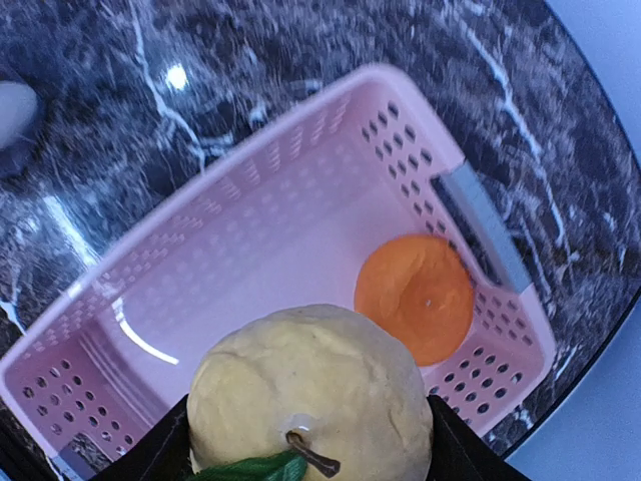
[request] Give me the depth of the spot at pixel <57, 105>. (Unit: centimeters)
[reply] around 21 centimeters
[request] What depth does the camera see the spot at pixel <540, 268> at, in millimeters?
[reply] around 257 millimeters
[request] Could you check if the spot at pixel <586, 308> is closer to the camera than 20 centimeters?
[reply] no
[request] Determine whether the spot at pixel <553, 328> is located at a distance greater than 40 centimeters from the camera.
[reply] no
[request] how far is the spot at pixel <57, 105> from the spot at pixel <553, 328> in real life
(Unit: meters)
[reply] around 0.48 meters
